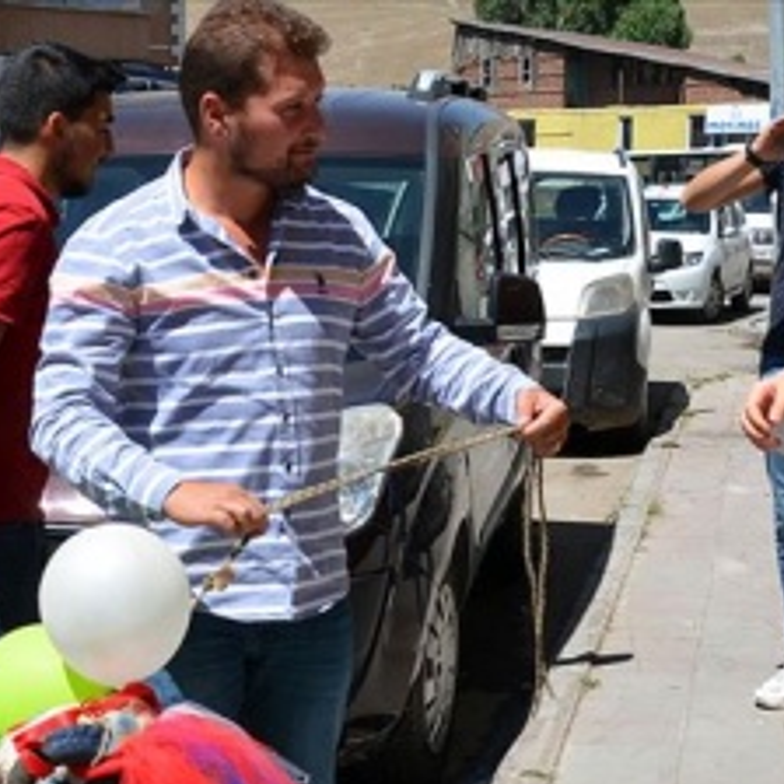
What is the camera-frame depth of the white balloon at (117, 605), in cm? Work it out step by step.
Opposite edges: (116, 522), (116, 688)
Real size parallel to the image plane: about 23.9 cm
Size in pixels = 688 - 522 = 166 px
Focal length: about 1920 px
Depth = focal length * real size / size in pixels = 1920 * 23.9 / 166 = 276.4 cm
